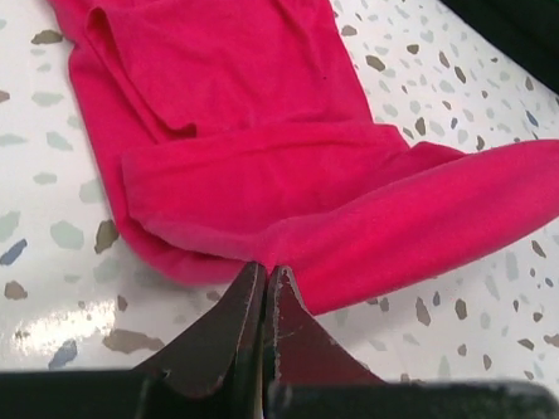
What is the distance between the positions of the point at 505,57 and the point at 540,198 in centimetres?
39.7

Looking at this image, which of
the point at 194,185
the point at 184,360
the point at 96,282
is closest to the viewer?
the point at 184,360

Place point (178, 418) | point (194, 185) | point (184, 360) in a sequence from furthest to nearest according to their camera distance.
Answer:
point (194, 185) > point (184, 360) > point (178, 418)

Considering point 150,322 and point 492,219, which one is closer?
point 492,219

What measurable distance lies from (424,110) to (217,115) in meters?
0.213

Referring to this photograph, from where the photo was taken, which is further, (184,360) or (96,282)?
(96,282)

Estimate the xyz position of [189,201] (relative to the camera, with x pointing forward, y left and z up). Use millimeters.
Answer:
(289, 52, 5)

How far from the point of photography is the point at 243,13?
368mm

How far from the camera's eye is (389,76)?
1.443 feet

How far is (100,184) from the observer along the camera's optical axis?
0.935 ft

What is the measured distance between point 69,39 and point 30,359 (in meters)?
0.191

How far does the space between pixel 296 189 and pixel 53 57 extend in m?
0.172

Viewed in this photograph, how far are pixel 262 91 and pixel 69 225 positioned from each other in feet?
0.526

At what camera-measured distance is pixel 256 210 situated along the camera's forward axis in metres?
0.305

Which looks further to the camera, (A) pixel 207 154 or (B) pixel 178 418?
(A) pixel 207 154

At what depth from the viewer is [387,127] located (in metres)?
0.377

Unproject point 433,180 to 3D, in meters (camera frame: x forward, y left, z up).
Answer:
(0.193, -0.062, 0.012)

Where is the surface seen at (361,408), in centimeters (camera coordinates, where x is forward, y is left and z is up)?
(3.3, -0.5, -1.3)

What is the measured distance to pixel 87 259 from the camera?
0.267 metres

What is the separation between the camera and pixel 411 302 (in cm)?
35.3

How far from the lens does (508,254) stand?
1.378 ft

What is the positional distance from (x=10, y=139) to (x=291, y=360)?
0.829ft

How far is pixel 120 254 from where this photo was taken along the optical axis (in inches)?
10.82
